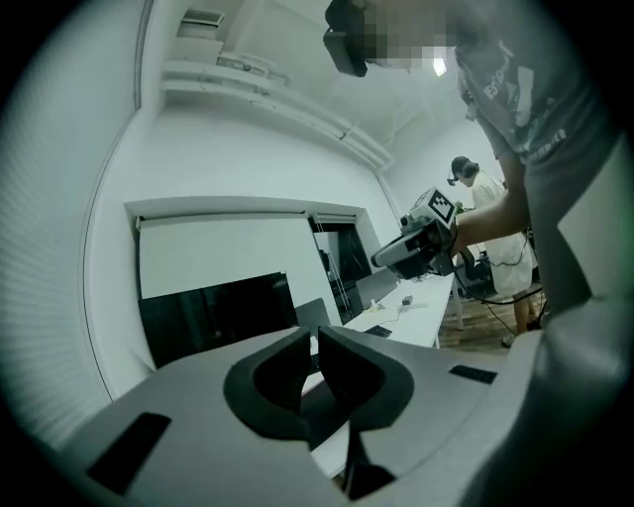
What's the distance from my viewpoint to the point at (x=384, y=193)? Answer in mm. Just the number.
2617

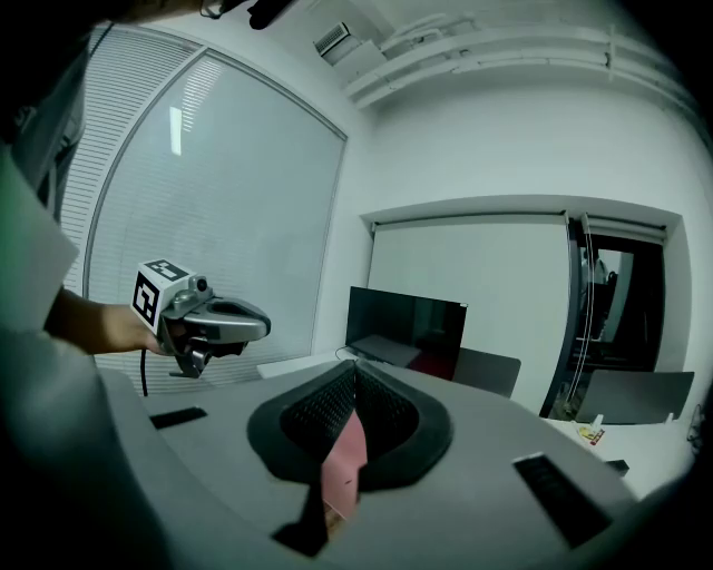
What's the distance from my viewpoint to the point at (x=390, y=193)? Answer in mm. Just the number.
1148

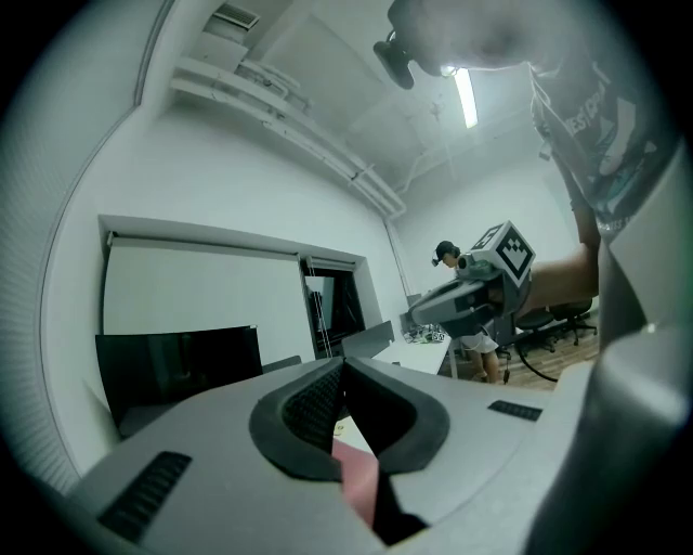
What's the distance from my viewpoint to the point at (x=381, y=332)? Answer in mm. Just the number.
1522

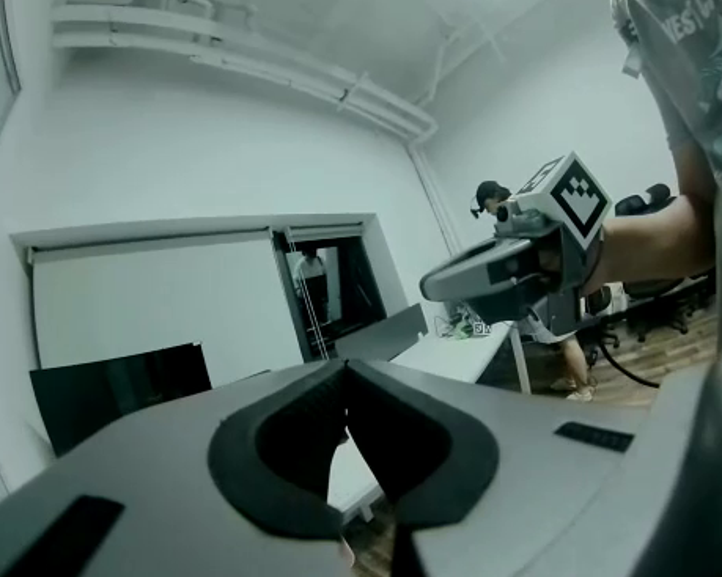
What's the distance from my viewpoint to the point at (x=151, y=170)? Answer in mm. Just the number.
851

